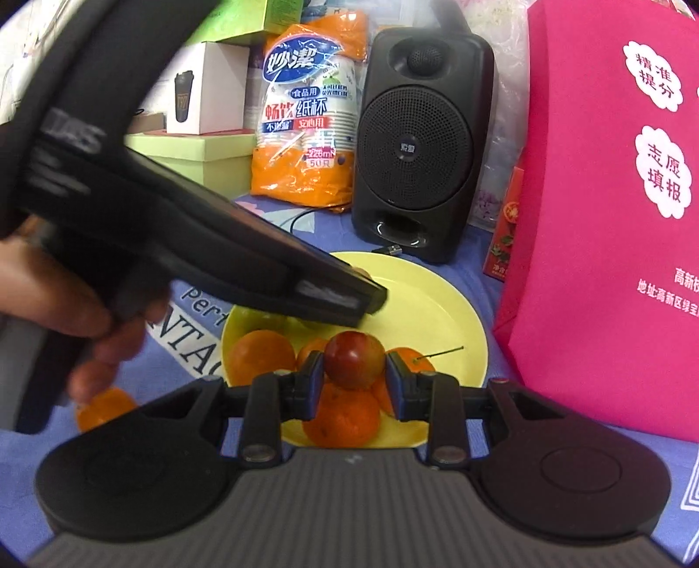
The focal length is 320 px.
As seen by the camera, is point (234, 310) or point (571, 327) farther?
point (234, 310)

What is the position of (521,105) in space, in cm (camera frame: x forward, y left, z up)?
(30.7, -20.2, 20.5)

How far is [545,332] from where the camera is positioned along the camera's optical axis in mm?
167

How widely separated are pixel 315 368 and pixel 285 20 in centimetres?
44.6

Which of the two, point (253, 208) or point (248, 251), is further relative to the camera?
point (253, 208)

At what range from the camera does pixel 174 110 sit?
41.7 cm

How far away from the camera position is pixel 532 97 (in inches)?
8.71

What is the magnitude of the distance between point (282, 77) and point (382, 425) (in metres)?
0.399

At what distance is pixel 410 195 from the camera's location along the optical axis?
29.6 cm

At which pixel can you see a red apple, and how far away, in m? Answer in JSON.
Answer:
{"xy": [354, 358], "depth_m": 0.155}

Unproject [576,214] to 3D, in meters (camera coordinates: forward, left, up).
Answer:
(0.161, -0.138, 0.040)

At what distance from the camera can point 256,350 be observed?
179mm

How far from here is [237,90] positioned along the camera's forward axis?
1.436ft

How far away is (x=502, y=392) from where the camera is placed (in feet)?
0.262

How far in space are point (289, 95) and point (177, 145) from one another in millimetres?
167

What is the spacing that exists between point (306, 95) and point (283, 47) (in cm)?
7.9

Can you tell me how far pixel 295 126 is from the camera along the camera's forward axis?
370 mm

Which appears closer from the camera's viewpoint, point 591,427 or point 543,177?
point 591,427
